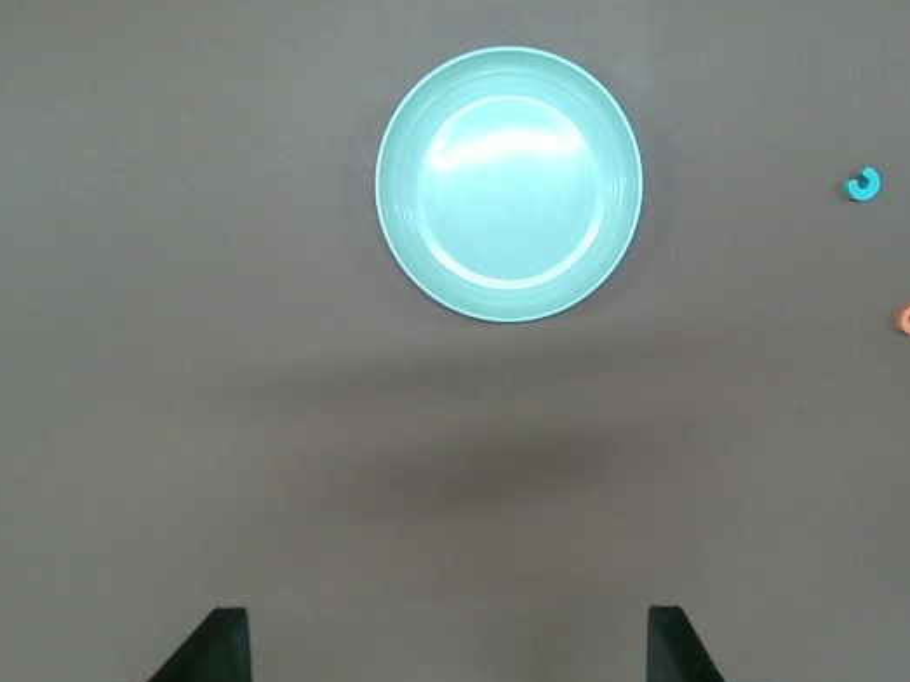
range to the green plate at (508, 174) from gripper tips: 40.7 centimeters
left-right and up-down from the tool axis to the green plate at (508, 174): right 2.2 centimeters, up 17.7 centimeters
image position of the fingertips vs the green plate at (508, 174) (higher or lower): lower
